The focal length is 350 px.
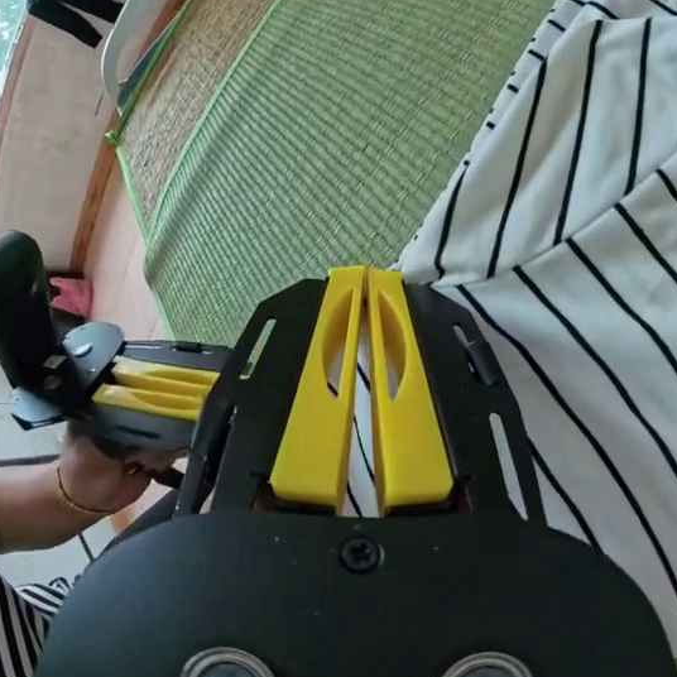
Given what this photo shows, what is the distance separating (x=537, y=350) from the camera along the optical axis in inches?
7.55

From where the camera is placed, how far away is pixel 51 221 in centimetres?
248.4

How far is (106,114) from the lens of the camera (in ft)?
6.999

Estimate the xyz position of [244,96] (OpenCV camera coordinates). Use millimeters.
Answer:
(-109, -259, 323)

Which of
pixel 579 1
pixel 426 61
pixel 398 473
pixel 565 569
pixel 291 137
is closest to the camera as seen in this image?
pixel 565 569

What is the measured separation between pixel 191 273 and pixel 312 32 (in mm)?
295

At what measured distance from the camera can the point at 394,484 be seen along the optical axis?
6.5 cm

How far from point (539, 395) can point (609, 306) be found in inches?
2.68

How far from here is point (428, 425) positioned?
7.4 cm

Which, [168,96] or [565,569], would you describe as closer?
[565,569]

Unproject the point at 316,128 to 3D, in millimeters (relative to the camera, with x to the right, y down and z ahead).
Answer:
(-22, -178, 268)

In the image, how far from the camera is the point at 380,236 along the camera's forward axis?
0.242 metres

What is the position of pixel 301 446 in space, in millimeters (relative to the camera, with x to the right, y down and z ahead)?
(-8, 22, 72)

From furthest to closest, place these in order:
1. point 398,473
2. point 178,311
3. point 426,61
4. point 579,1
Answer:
1. point 178,311
2. point 426,61
3. point 579,1
4. point 398,473

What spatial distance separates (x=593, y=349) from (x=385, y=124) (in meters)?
0.209

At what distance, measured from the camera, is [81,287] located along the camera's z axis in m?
2.569

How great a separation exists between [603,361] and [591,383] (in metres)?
0.015

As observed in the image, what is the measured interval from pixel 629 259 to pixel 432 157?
0.461 feet

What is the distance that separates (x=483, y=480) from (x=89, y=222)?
3.536 m

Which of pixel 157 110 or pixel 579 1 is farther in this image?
pixel 157 110

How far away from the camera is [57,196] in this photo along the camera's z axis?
2378 mm

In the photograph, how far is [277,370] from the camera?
0.085 metres

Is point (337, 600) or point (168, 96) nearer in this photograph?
point (337, 600)
